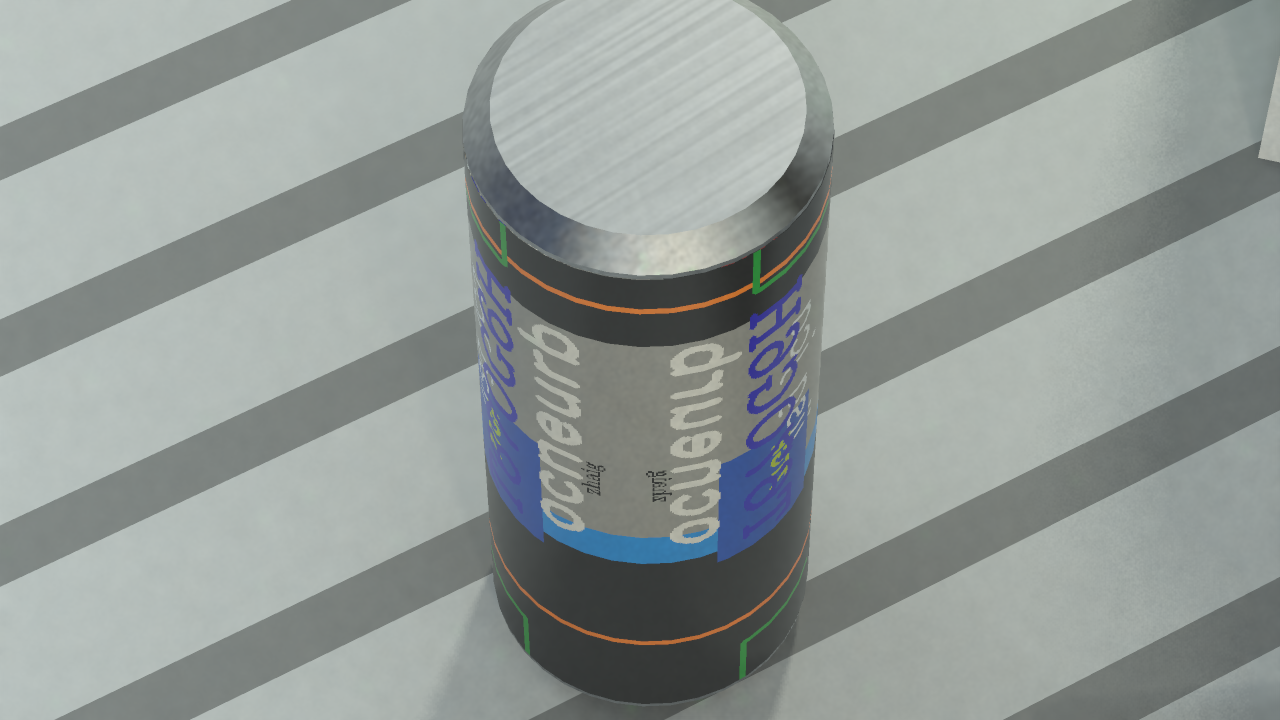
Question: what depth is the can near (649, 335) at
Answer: 56.3 cm

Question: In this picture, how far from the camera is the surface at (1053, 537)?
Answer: 67.8 cm

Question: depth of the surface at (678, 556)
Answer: 61.5 cm

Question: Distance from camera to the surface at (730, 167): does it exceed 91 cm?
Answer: Nope

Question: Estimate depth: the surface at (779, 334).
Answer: 57.7 cm

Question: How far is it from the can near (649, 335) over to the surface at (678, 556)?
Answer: 6.3 cm

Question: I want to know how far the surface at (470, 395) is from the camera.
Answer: 69.4 cm

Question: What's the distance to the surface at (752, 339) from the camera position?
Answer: 57.2 cm

